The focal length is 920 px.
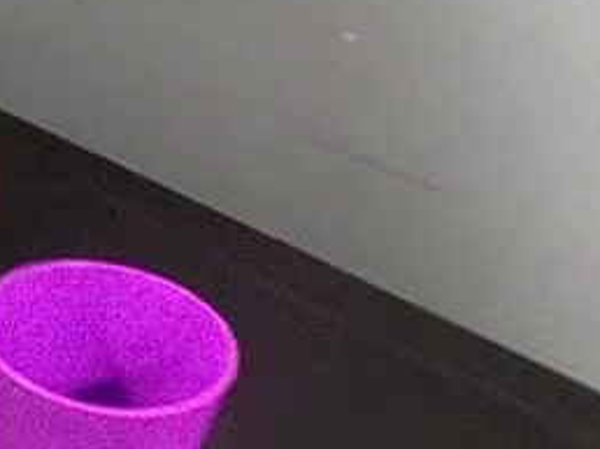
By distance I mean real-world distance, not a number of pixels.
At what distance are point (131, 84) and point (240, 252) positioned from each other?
44.3 cm

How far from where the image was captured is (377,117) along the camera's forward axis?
2.507 feet

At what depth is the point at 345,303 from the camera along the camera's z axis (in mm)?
443

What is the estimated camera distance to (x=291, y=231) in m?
0.826

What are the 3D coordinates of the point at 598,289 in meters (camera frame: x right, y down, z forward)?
(0.223, 0.050, 0.733)

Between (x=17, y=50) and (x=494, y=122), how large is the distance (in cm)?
47.3

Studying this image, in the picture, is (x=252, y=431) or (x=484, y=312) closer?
(x=252, y=431)

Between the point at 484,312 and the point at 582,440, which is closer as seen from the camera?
the point at 582,440

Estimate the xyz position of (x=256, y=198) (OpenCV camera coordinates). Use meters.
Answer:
(-0.040, -0.023, 0.832)

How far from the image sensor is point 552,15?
0.691m

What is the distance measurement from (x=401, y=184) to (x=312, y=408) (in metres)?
0.426

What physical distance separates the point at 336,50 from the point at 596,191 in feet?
0.746

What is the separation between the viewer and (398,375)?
1.321ft

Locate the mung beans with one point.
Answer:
(110, 392)

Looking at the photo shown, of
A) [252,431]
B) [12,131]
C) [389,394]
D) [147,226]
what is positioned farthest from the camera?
[12,131]

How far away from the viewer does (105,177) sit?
0.487 meters

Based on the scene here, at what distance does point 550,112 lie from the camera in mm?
710

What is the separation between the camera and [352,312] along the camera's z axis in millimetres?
436
